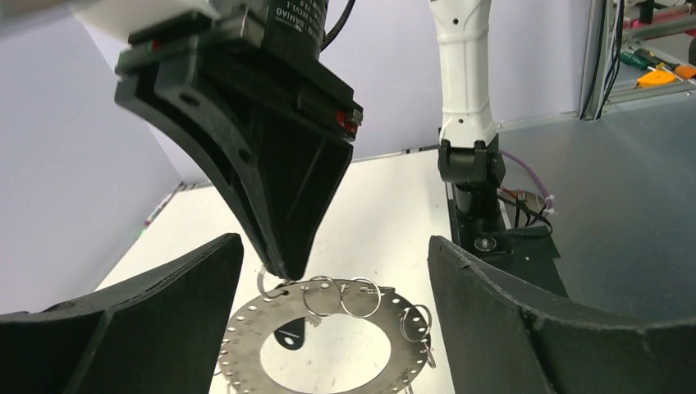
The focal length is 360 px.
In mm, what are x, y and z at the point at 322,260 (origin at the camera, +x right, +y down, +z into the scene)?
(-39, 100, 603)

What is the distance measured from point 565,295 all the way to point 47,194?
35.53 inches

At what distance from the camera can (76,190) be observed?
74.6 centimetres

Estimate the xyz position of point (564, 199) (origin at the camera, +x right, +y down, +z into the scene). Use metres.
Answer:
(0.347, -0.002, 0.560)

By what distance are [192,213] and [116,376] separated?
0.85 m

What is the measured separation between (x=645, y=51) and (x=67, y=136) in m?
1.39

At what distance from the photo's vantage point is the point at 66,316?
0.200ft

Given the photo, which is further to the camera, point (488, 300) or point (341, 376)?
point (341, 376)

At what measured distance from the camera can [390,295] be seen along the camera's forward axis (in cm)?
18.7

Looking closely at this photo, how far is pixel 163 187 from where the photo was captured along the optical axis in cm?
98.8

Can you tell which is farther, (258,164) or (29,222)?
(29,222)

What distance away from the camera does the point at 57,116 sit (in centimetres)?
72.2

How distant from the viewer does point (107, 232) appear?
0.81 metres

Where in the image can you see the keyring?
(241, 345)

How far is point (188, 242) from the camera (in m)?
0.76

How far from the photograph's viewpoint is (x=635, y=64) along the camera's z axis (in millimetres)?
867

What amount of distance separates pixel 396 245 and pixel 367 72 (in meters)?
0.40

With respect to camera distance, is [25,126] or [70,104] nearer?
[25,126]
